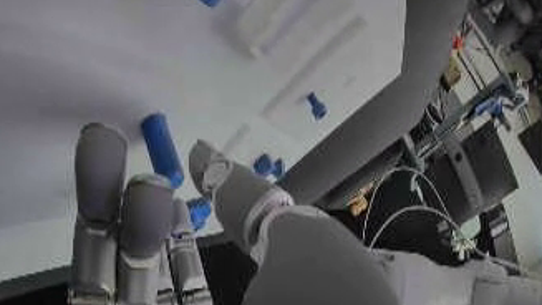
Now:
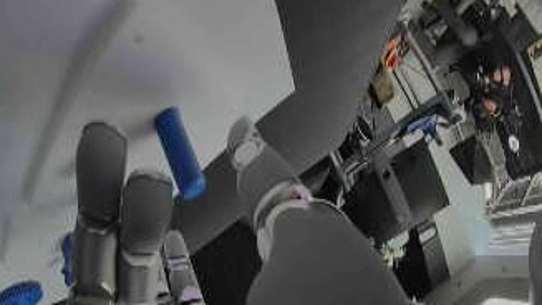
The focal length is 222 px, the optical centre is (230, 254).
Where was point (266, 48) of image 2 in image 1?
[394, 50]
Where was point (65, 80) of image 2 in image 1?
[326, 49]
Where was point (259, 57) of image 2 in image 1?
[390, 55]
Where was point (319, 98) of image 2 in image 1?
[411, 82]
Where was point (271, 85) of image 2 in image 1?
[390, 72]
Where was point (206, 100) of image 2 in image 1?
[363, 77]
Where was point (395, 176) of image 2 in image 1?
[466, 159]
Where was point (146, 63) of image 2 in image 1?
[353, 52]
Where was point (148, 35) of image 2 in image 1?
[359, 39]
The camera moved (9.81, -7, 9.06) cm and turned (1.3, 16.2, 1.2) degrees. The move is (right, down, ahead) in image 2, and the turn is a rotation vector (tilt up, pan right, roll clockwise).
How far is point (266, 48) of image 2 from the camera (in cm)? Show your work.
Same point in image 1: (394, 50)
Lens distortion: too large to triangulate
Depth by eye ~ 11.8 cm
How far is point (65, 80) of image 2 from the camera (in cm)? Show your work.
Same point in image 1: (326, 49)
Lens distortion: too large to triangulate
Depth by eye ~ 6.5 cm
